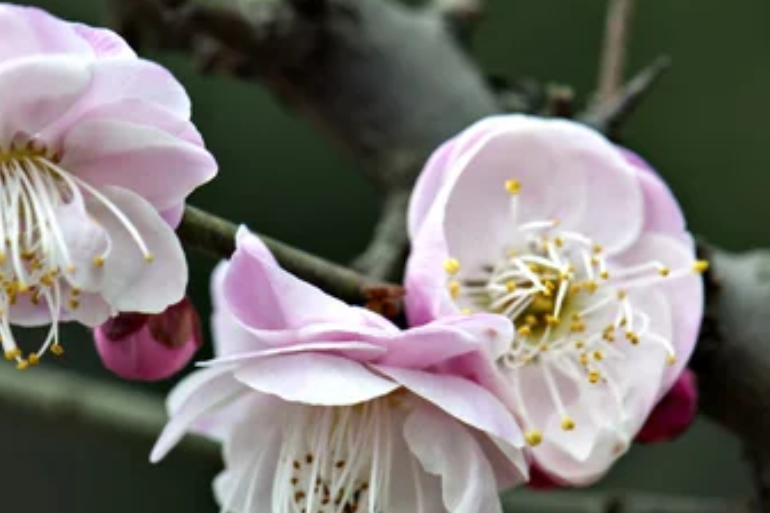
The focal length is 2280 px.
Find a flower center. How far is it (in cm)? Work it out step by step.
Location: (564, 308)
Opposite edges: (450, 259), (672, 362)
Size in pixels = √((672 - 450)² + (362 - 259)²) = 245 px
Actual size ≈ 1.7 cm
Distance = focal length · actual size / size in pixels = 2280 · 1.7 / 245 = 15.8 cm
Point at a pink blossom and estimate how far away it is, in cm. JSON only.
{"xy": [3, 172], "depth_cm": 14.1}
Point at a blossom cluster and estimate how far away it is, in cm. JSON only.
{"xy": [292, 362], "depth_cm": 14.1}
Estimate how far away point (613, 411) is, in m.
0.154
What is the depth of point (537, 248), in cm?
16.0
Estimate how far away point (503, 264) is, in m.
0.160
